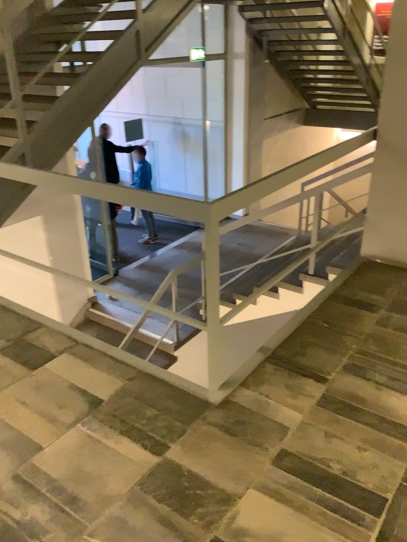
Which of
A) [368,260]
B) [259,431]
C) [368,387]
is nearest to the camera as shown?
[259,431]

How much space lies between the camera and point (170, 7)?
416 cm

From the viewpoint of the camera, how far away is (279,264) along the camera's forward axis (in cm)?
269

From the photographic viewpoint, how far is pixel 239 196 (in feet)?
6.45

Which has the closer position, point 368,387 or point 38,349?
point 368,387

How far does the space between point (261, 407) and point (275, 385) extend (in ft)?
0.56

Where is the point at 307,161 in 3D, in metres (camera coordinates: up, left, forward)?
(0.57, -0.54, 2.51)

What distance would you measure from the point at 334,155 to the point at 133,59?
89.0 inches

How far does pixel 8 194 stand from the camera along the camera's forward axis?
333cm

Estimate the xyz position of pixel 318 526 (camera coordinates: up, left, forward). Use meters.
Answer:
(-0.83, -0.37, 1.60)

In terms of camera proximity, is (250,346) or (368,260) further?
(368,260)

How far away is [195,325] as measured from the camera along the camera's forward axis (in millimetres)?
2222

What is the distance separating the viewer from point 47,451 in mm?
1915

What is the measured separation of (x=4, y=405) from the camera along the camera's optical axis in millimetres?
2155

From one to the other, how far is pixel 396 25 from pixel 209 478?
266 centimetres

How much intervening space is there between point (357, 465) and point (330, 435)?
167 mm

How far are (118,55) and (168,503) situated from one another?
11.7 ft

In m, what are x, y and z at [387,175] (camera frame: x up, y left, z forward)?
(0.62, -1.19, 3.15)

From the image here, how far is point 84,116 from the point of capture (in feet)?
12.4

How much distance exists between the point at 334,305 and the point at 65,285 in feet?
5.08

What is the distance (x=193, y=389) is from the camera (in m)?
2.21

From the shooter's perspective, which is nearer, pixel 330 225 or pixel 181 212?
pixel 181 212

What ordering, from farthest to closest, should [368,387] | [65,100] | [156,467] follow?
[65,100] → [368,387] → [156,467]
